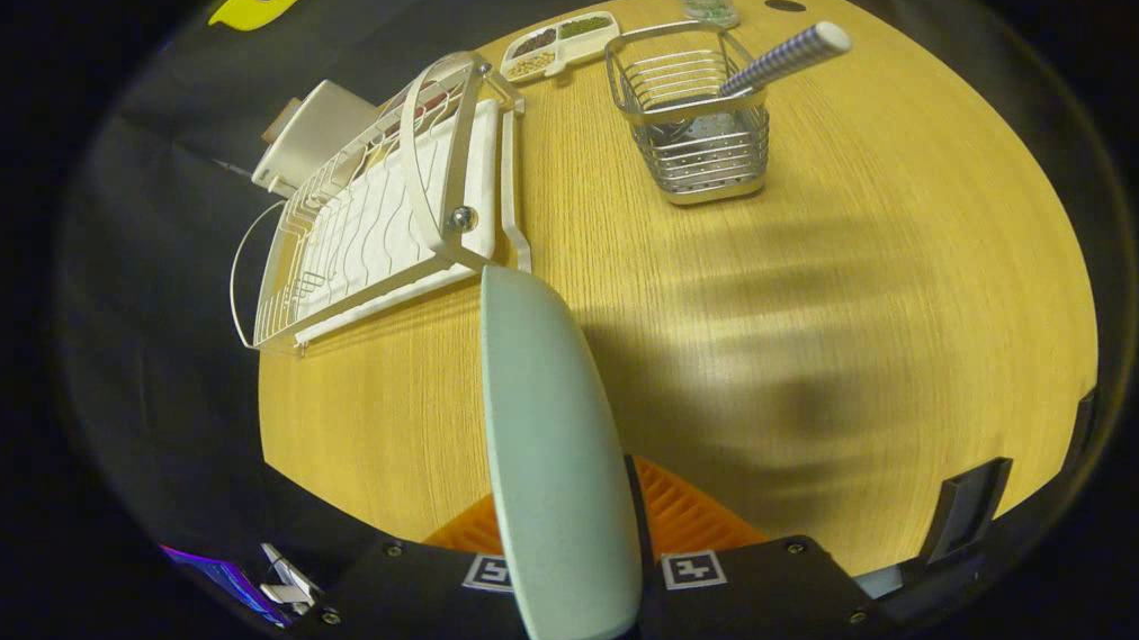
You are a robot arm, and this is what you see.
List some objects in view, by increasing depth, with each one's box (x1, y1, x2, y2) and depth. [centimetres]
1. white divided tray: [501, 11, 620, 83], 31.6 cm
2. white dish rack: [231, 53, 530, 354], 32.4 cm
3. white divided tray: [295, 99, 499, 345], 35.0 cm

